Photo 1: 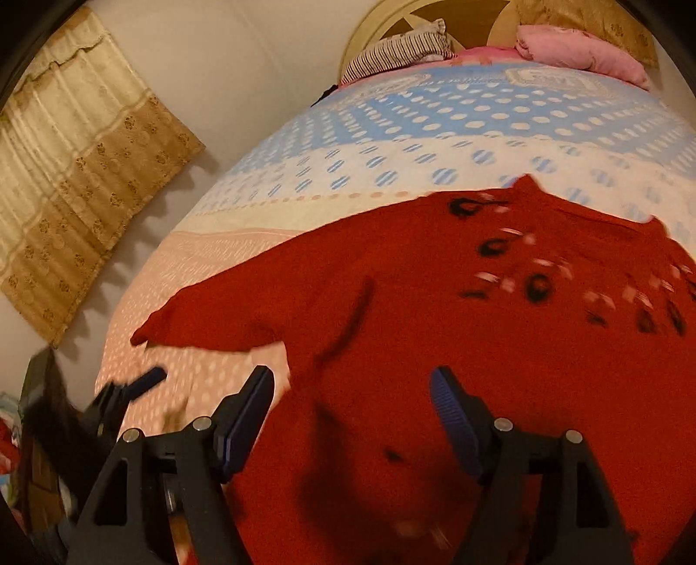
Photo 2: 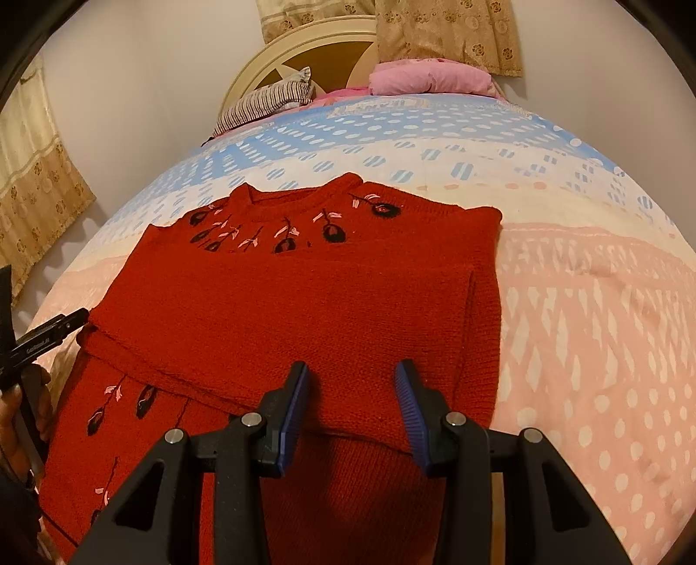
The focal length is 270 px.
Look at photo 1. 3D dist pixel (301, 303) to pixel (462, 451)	17.2 cm
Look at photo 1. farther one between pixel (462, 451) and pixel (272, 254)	pixel (272, 254)
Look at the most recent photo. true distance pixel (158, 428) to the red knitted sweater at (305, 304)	11.7 cm
